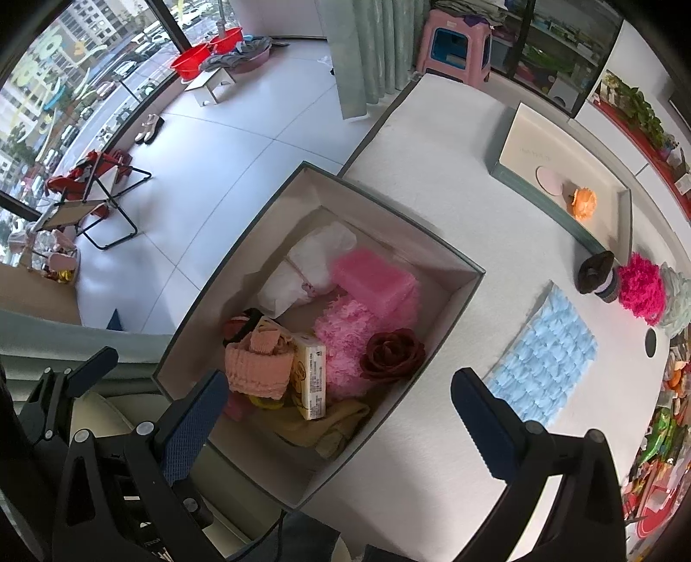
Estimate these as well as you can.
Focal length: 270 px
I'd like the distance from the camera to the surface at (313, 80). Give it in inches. 44.8
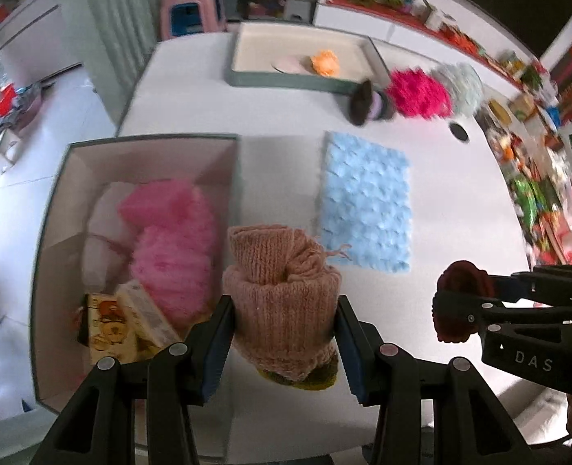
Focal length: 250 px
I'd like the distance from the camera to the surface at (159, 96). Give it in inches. 13.4
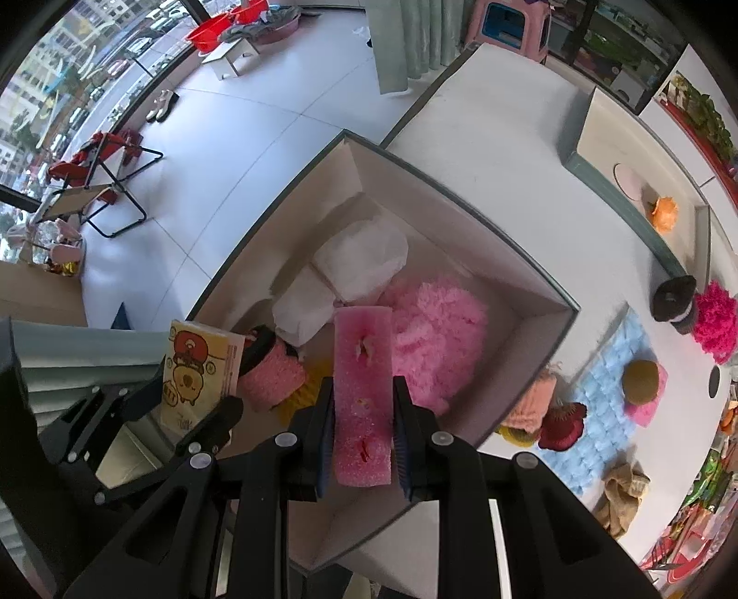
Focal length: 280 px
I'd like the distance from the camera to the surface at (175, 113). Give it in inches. 43.8
